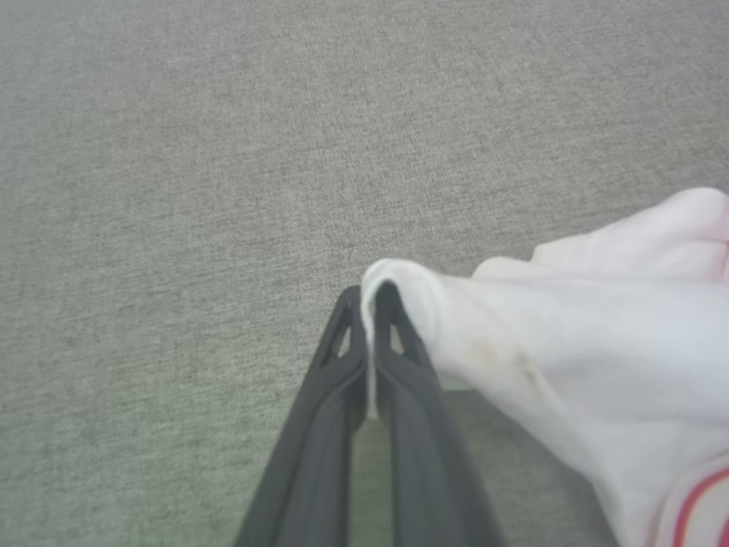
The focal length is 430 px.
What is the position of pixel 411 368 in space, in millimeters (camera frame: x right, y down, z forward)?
(8, 17, 75)

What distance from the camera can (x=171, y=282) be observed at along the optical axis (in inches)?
5.76

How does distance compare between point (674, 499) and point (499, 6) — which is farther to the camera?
point (499, 6)

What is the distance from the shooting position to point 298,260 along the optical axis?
0.145 metres

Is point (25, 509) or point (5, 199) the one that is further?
point (5, 199)

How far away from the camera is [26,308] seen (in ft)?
0.487

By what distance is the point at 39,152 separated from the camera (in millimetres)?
186

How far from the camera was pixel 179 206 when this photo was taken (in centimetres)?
16.1

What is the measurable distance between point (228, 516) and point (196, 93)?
16.7 centimetres

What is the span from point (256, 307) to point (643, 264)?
0.379 ft

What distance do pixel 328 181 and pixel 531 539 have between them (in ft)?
0.415

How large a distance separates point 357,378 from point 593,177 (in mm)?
119

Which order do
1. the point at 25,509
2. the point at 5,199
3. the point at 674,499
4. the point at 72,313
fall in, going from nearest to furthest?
the point at 674,499
the point at 25,509
the point at 72,313
the point at 5,199

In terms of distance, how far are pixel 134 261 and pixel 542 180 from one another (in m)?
0.144

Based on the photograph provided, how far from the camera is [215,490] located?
0.117 meters

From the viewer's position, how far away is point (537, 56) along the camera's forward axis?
6.98 inches

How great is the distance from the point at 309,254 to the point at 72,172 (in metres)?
0.109

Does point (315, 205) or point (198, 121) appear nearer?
point (315, 205)

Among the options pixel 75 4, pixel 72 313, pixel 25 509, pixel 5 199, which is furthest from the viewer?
pixel 75 4

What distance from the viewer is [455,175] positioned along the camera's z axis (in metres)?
0.153

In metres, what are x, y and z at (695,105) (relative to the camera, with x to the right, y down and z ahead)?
(0.129, -0.065, 0.155)

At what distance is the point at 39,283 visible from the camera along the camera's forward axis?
15.3 centimetres

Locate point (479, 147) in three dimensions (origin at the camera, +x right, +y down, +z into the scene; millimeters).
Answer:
(43, -47, 157)
